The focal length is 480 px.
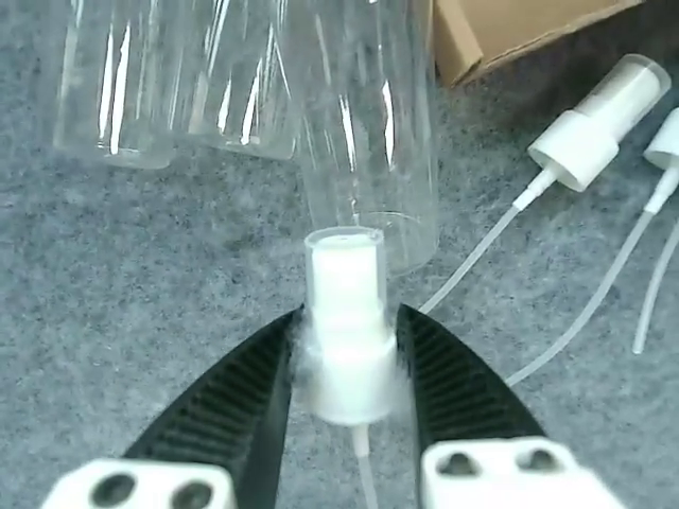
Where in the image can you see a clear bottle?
(366, 147)

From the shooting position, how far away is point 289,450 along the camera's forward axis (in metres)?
0.204

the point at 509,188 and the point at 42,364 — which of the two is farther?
the point at 42,364

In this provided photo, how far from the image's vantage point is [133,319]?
0.650ft

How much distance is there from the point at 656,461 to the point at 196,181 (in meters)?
0.212

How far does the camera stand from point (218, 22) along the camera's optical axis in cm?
17.1

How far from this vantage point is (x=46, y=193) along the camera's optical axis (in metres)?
0.190

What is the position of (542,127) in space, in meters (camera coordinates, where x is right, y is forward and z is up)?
(0.071, 0.169, 0.044)

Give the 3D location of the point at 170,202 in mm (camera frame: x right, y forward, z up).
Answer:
(-65, 186, 20)

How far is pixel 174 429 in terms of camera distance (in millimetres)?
86

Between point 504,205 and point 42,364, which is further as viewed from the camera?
point 42,364

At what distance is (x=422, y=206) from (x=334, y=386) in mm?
87

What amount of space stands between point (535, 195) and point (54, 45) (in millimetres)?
182

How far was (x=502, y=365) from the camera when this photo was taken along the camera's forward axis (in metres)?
0.188

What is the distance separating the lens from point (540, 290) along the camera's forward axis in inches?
7.11

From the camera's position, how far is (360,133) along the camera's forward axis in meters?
0.175

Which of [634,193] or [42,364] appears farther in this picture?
[42,364]

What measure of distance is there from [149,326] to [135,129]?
0.257 ft
